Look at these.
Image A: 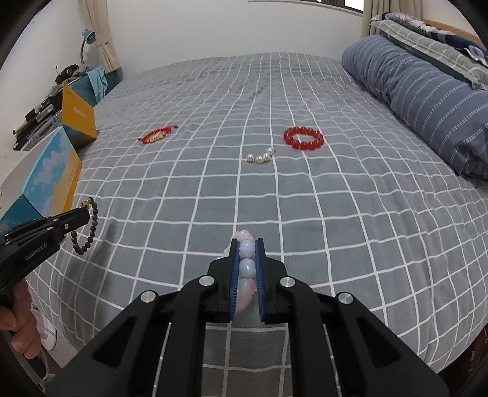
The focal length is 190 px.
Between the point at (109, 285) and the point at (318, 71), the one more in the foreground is the point at (109, 285).
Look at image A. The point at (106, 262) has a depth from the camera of 0.168 m.
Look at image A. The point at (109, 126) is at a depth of 0.483 m.
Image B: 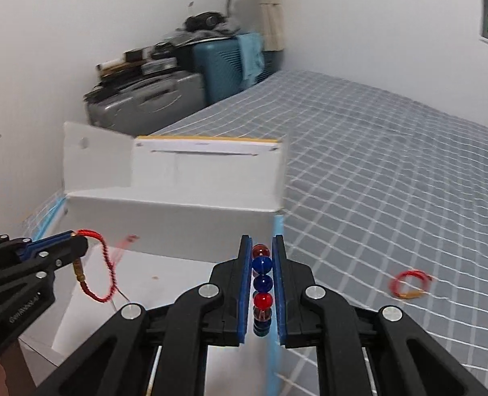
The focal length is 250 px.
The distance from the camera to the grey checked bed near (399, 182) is 0.533 m.
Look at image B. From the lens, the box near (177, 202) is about 0.304 m away.
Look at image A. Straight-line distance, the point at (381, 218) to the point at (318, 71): 0.828 m.
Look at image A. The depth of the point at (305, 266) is 0.169 m.
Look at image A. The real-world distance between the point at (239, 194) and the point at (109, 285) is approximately 0.193 m.
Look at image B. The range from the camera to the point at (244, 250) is 0.111 m.
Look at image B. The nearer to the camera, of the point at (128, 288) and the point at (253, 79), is the point at (128, 288).
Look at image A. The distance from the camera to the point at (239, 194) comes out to 0.231 m.
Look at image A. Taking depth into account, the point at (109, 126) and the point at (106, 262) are 0.552 m apart.
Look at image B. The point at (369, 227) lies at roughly 0.424 m from the camera.
